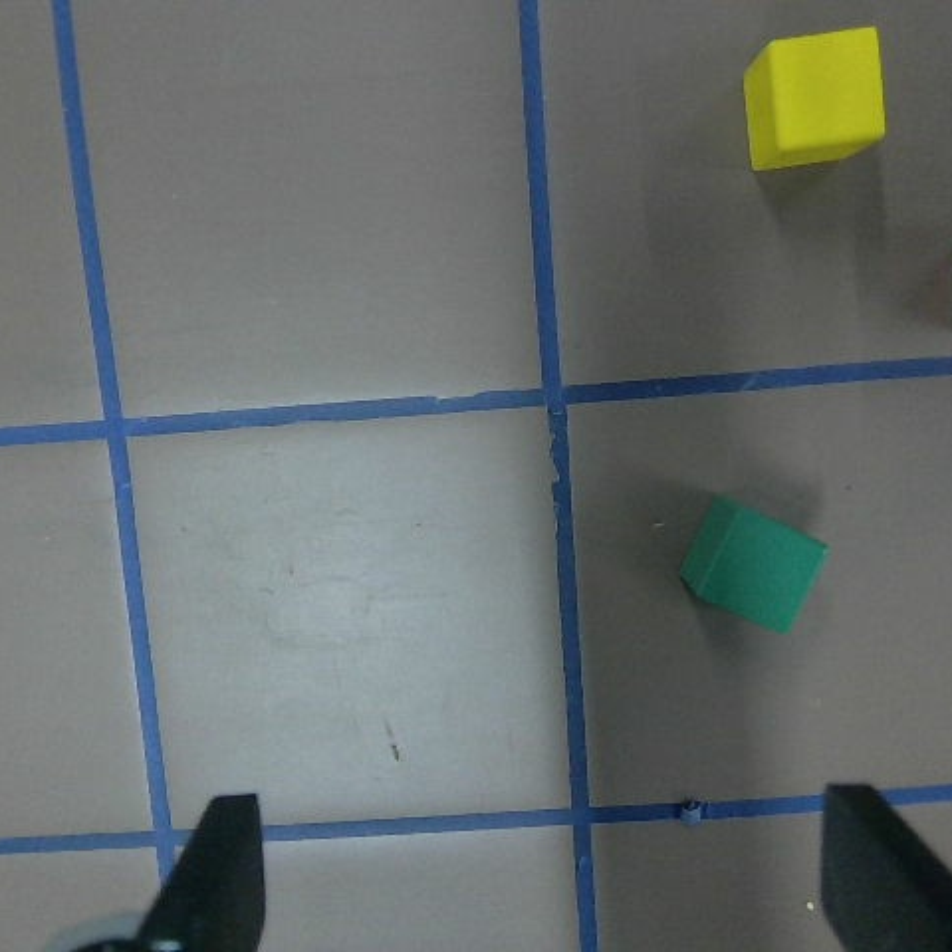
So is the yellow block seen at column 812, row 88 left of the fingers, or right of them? Right
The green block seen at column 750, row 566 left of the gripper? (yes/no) No
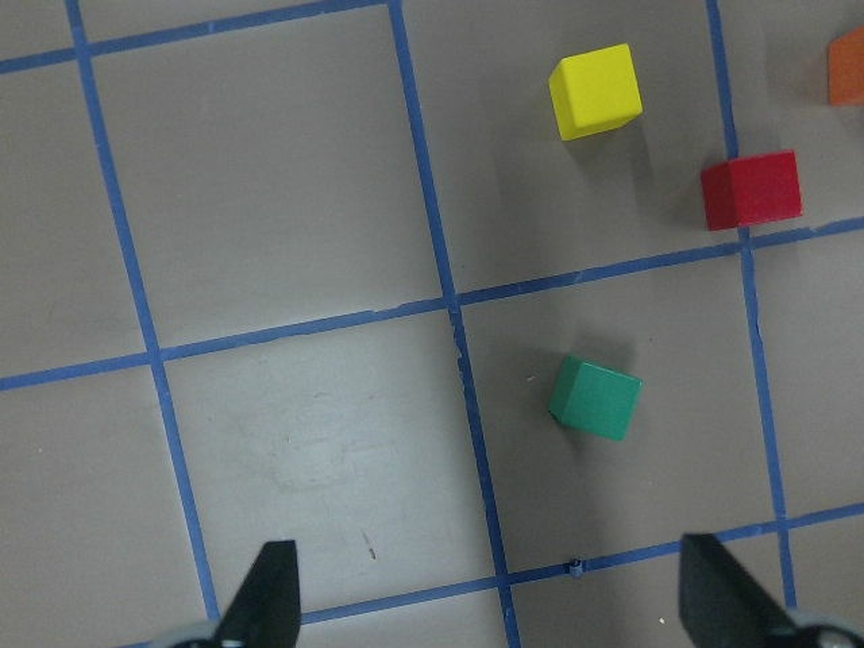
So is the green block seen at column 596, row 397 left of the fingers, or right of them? Right
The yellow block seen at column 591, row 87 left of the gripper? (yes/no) No
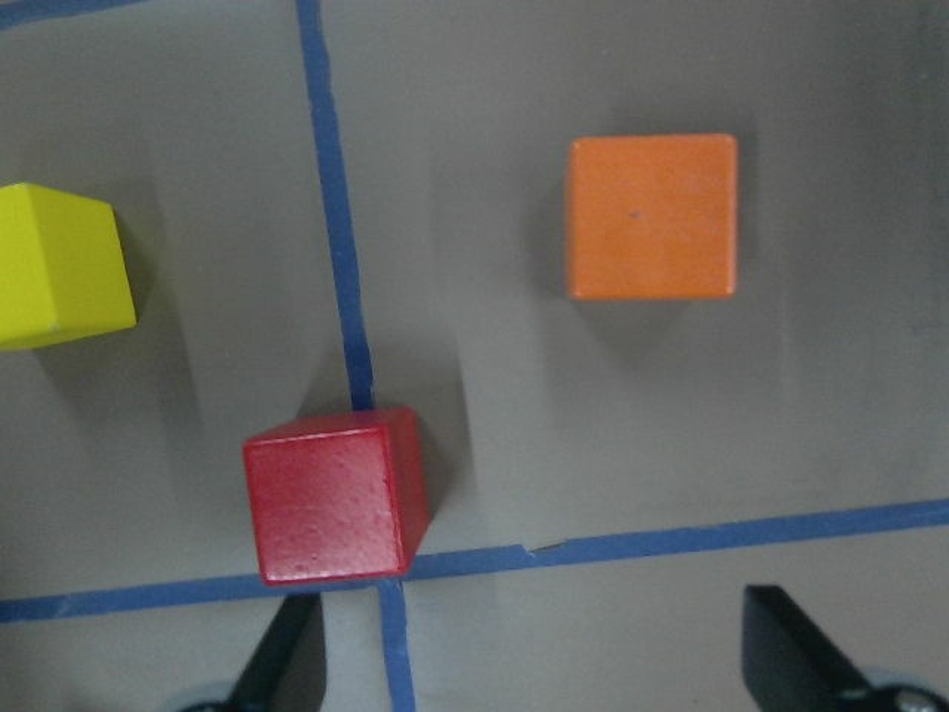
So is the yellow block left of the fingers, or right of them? Left
